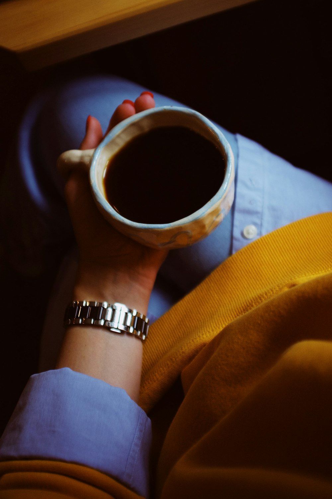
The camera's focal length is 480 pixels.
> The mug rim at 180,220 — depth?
It's 31.0 cm away.
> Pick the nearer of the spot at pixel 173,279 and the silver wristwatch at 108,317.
The silver wristwatch at 108,317 is closer.
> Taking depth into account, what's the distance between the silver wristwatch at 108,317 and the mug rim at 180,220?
The distance is about 11.4 cm.
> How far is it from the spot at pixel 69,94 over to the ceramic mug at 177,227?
My estimate is 20.9 cm.
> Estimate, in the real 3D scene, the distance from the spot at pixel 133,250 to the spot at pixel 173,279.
Around 6.5 cm, point to point.
